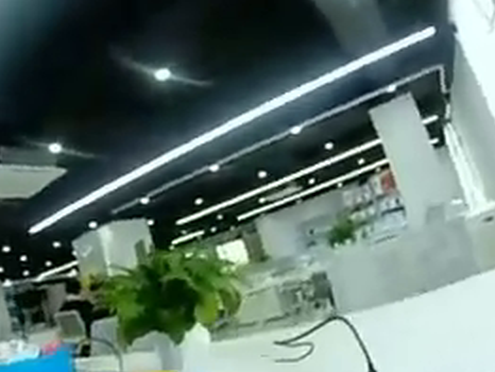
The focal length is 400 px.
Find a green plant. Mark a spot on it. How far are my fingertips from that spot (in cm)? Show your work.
Where the fingertips would meet: pixel (233, 351), depth ≈ 12.8 cm
Green plant: pixel (180, 287), depth ≈ 86.9 cm
Forward = object depth - fingertip depth = 86.9 - 12.8 = 74.1 cm
Right of the fingertips ≈ -5.6 cm
Down from the fingertips ≈ 16.7 cm
Distance = sqrt(forward^2 + right^2 + down^2) = sqrt(74.1^2 + (-5.6)^2 + 16.7^2) = 76.2 cm
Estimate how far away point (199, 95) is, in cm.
383.9
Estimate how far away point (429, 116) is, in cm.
528.0
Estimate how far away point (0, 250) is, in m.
5.380
